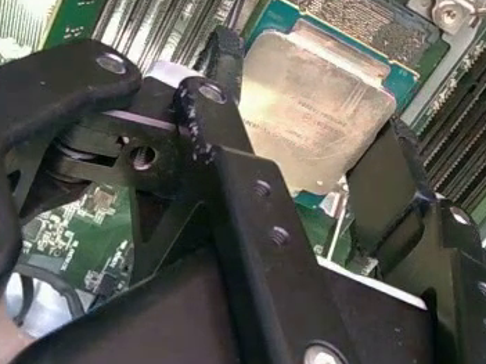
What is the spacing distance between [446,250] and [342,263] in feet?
0.448

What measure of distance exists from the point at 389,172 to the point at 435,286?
45mm

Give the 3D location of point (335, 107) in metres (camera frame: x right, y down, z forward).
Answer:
(0.024, -0.020, 0.142)

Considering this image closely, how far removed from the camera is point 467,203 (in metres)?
0.215

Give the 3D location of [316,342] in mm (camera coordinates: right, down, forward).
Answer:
(9, 18, 65)

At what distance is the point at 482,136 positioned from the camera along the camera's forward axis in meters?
0.200

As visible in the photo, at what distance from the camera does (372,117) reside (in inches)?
5.66

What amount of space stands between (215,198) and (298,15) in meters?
0.066

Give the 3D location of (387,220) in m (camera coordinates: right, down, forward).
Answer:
(0.034, 0.009, 0.129)

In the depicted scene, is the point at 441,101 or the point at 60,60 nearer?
the point at 60,60

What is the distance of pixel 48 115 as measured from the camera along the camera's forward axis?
0.276ft

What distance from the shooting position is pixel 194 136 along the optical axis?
0.320 feet

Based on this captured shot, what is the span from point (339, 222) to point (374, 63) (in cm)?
9.5

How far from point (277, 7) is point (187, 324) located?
0.087 m

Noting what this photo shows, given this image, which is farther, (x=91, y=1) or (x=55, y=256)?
(x=55, y=256)

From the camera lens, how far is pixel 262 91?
139 mm

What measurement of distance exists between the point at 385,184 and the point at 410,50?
0.069 meters

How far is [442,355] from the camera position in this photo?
0.081 meters

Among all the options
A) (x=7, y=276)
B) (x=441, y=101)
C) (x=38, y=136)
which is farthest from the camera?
(x=441, y=101)

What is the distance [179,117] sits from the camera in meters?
0.106

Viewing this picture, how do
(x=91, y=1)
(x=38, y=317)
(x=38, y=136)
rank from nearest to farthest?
(x=38, y=136) < (x=91, y=1) < (x=38, y=317)

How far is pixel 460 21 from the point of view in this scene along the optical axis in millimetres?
174

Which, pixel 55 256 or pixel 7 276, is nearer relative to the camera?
pixel 7 276
